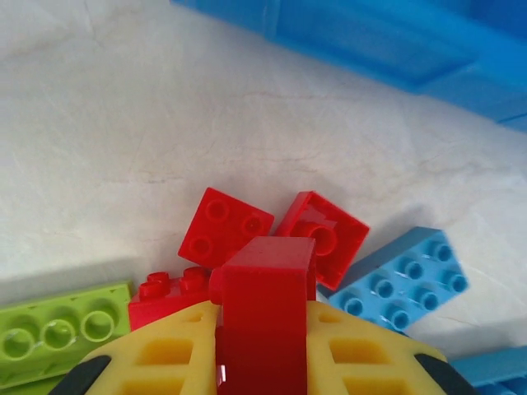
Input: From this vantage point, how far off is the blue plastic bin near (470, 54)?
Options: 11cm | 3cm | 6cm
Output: 11cm
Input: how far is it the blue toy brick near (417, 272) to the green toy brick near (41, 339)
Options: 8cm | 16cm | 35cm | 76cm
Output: 16cm
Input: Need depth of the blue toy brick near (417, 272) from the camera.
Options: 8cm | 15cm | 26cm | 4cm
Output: 15cm
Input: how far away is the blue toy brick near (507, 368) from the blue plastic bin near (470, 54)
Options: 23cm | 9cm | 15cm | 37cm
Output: 15cm
